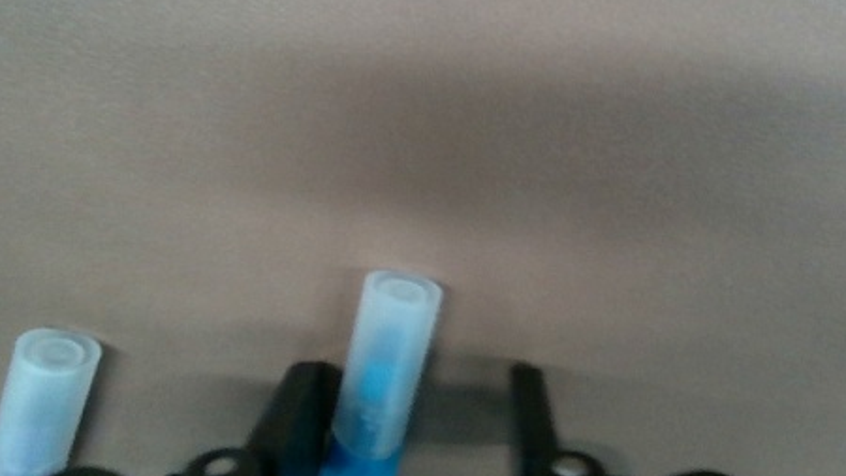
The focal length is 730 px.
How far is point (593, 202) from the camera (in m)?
0.15
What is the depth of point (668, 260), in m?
0.15
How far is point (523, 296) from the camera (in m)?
0.15
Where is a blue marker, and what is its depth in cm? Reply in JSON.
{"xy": [397, 313], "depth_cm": 14.1}
